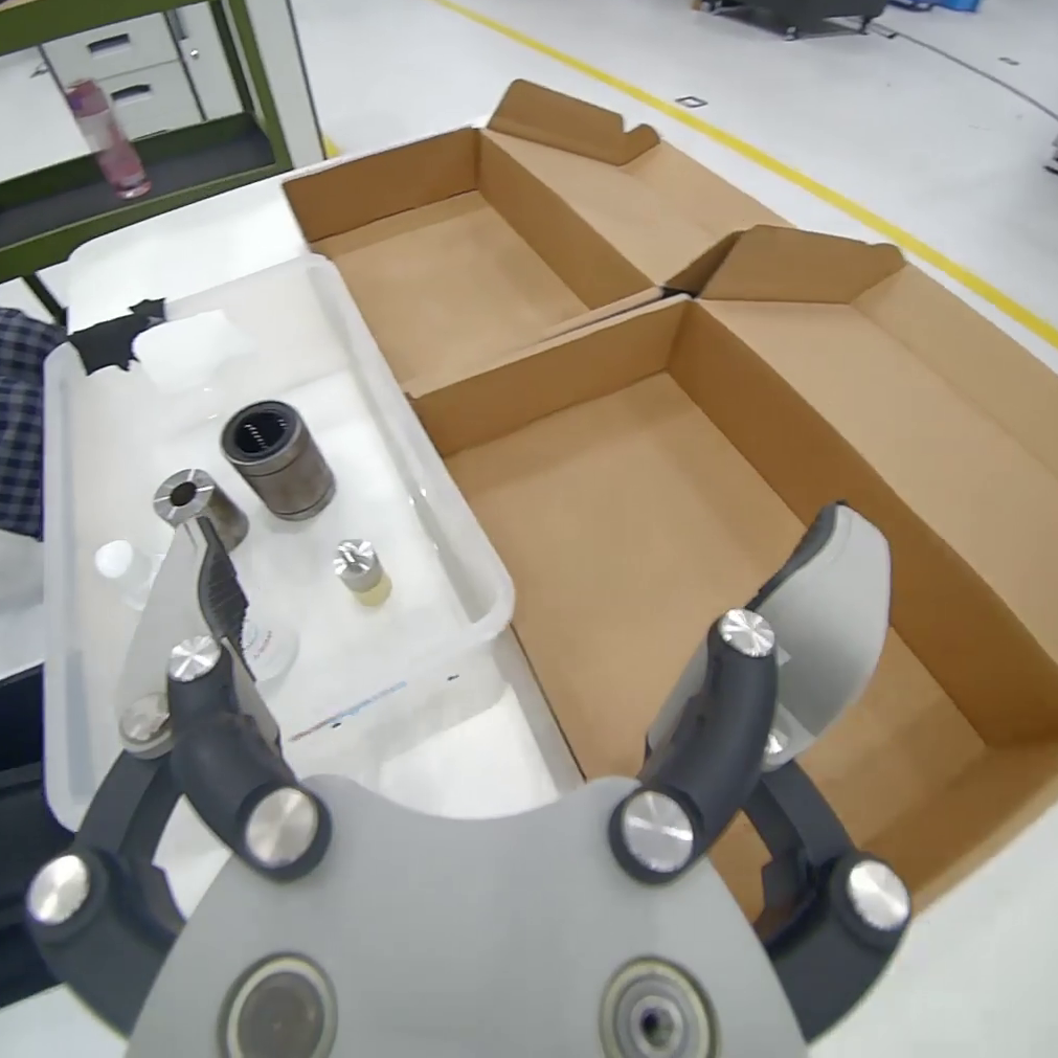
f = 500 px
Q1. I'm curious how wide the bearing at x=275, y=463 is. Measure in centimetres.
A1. 4.9 cm wide.

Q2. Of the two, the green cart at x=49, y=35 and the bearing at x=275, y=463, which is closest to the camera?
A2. Going with the bearing.

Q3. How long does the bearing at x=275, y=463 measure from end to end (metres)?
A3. Looks like 0.084 m.

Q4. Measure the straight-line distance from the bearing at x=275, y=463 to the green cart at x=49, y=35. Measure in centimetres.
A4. It's about 91.6 cm.

